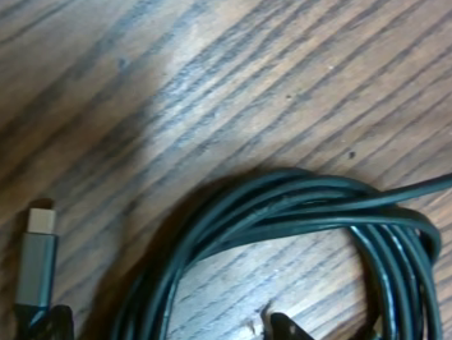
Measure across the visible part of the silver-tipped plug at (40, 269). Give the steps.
Physical size ~ 1.0 cm
Edges: (20, 266), (54, 271)
Size in pixels = sqrt((54 - 20)**2 + (271 - 266)**2) = 34 px
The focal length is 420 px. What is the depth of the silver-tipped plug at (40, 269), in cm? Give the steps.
Depth = focal length * physical size / size in pixels = 420 * 1.0 / 34 = 12.4 cm
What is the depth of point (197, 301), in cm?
14.5
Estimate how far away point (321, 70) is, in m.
0.132
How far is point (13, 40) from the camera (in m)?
0.114
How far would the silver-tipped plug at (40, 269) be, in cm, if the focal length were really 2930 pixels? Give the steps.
Depth = focal length * physical size / size in pixels = 2930 * 1.0 / 34 = 86.2 cm
